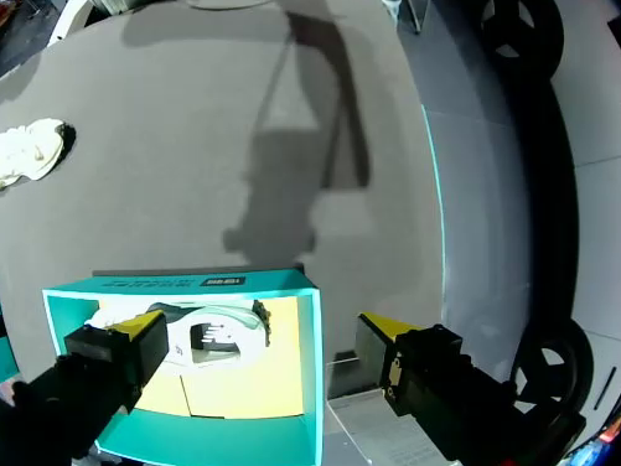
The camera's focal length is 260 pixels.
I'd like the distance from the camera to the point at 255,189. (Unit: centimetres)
39.8

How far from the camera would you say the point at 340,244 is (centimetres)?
42.3

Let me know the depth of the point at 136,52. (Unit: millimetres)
349

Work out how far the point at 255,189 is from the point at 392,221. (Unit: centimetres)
23.6

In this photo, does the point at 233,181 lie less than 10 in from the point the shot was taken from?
nope

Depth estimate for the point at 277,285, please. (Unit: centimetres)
29.5

